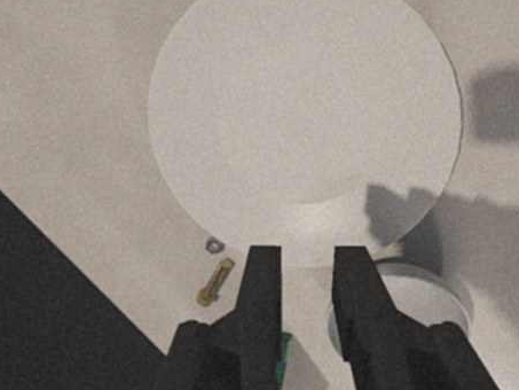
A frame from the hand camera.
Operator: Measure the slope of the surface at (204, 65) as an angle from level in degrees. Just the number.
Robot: 27
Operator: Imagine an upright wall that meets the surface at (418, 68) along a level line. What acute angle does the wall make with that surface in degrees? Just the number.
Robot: 62
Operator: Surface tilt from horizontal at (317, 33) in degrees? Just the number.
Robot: 22
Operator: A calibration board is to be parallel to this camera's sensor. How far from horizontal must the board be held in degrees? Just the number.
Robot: 30
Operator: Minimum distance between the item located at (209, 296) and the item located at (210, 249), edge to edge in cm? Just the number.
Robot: 0.6
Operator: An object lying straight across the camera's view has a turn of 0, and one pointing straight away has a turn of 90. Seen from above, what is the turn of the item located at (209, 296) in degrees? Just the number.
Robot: 63
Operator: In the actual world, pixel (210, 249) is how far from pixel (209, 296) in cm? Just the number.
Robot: 4.6
